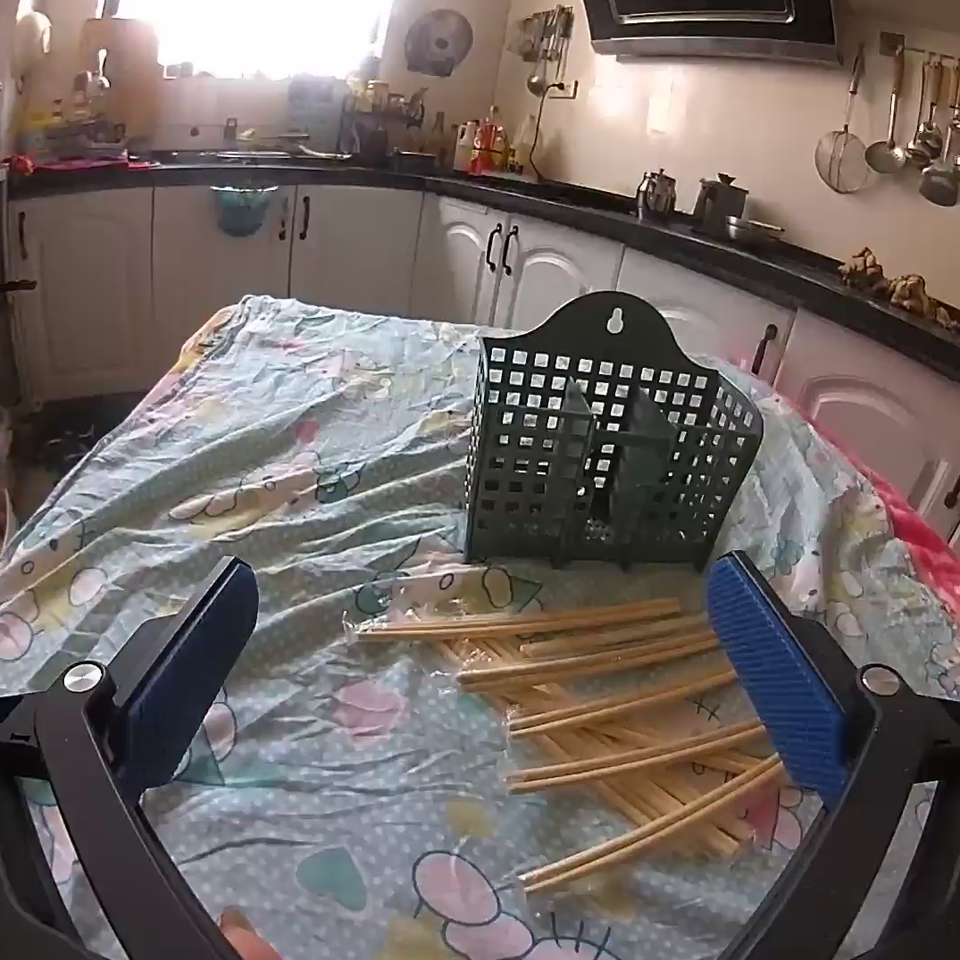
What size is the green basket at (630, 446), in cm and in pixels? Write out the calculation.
Real span ≈ 17.6 cm
Opposite edges: (608, 561), (622, 293)
Span in the image = sqrt((622 - 608)^2 + (561 - 293)^2) = 268 px
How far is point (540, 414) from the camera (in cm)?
29.9
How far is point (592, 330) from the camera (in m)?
0.352
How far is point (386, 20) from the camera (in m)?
1.733
